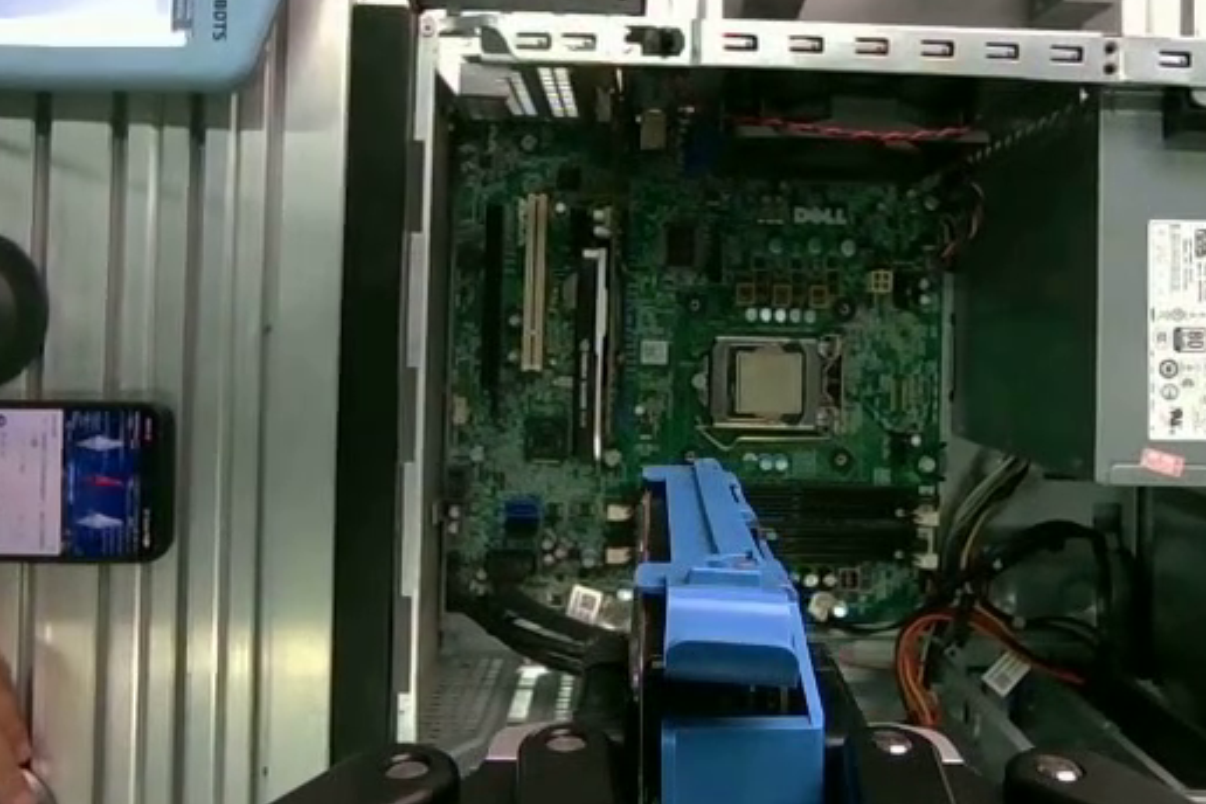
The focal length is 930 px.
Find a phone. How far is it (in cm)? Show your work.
Location: (15, 480)
Edge pixels: (42, 403), (42, 559)
Size in the image = 559 - 403 = 156 px
Physical size ≈ 7.7 cm
Depth = focal length × physical size / size in the image = 930 × 7.7 / 156 = 45.9 cm
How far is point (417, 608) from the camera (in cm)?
30.5
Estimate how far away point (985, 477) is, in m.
0.47
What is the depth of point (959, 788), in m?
0.11
